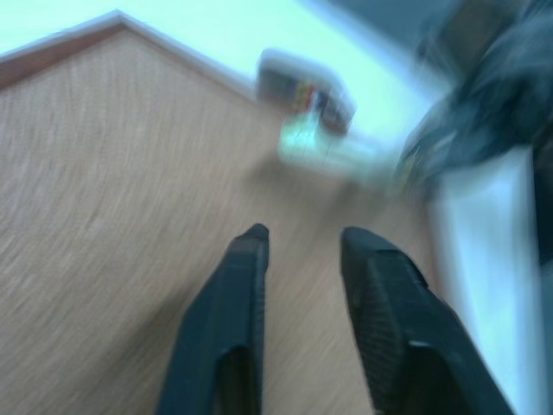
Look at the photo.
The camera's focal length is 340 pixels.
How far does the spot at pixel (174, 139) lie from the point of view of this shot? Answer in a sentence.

I'd say 8 inches.

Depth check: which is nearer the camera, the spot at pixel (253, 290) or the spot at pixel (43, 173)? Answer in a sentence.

The spot at pixel (253, 290) is nearer the lens.

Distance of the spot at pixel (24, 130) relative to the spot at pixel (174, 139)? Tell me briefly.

Somewhere around 3 inches.

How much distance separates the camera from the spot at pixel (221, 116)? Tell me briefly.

Approximately 10 inches.

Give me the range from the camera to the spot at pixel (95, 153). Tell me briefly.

Roughly 7 inches from the viewpoint.

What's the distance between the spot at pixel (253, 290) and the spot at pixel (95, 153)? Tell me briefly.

About 6 inches apart.

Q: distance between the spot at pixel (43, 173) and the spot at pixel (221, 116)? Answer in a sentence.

It's about 5 inches.

